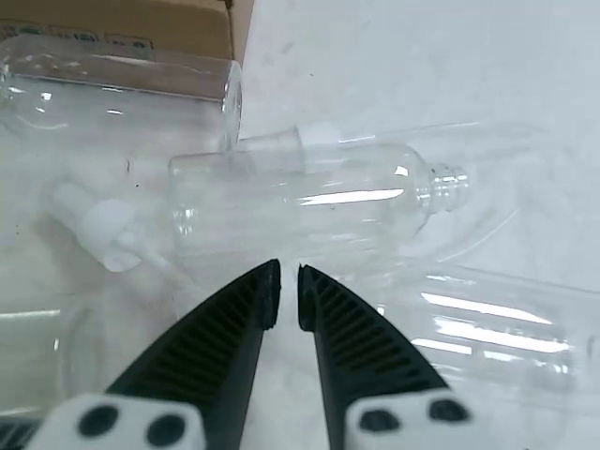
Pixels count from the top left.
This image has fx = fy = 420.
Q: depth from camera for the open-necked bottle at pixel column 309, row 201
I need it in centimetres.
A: 18.8cm
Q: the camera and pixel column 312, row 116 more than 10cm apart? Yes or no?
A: yes
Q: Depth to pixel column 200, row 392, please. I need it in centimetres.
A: 8.4cm
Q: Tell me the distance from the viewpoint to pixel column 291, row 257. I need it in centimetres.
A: 18.0cm
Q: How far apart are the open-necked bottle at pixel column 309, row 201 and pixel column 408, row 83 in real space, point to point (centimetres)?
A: 9.3cm
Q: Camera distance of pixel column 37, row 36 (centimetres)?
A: 18.0cm
